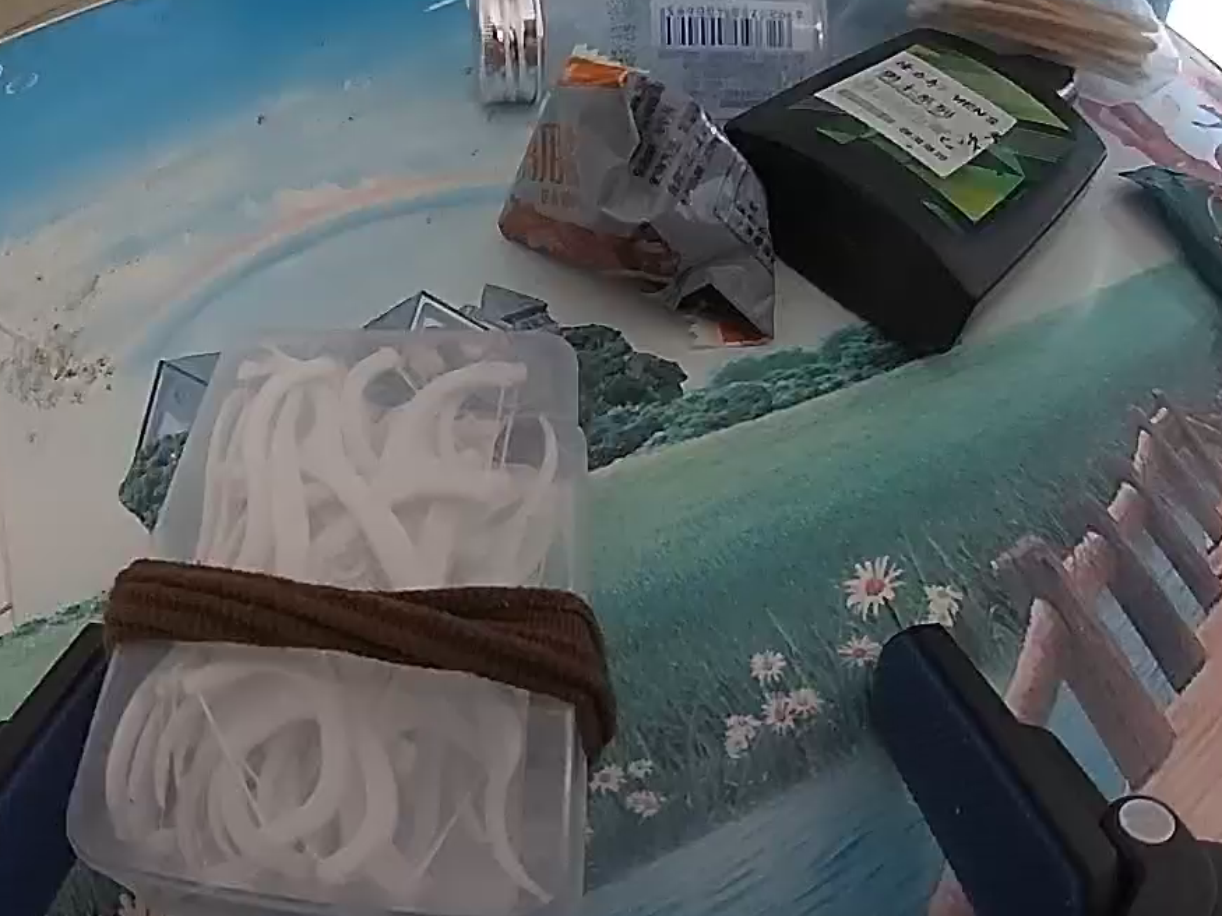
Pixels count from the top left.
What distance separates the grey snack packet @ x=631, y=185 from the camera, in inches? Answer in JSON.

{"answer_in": 5.1}

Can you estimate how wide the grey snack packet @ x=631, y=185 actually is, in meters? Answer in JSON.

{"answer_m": 0.031}

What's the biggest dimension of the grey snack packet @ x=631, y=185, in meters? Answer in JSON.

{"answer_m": 0.044}

